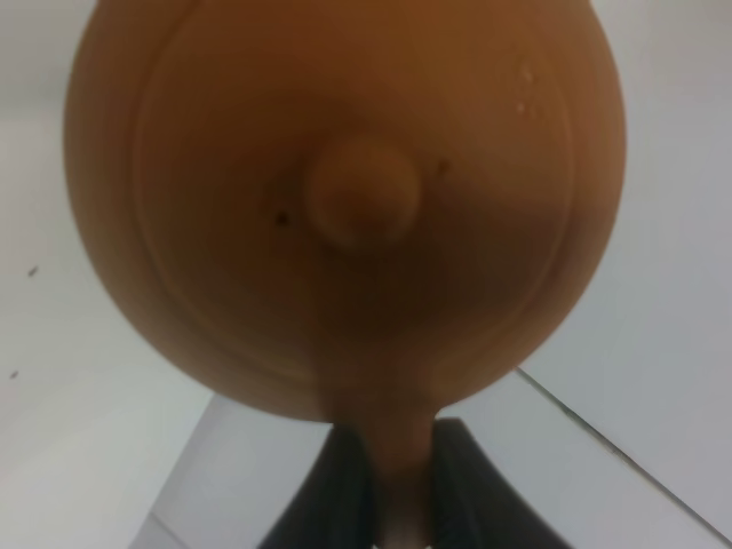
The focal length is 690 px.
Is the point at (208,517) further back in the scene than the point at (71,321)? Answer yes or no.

Yes

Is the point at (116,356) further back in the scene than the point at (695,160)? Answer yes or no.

No

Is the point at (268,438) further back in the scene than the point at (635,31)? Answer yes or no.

Yes

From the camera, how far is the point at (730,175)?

39.1 cm

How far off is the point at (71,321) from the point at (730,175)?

35.0 cm

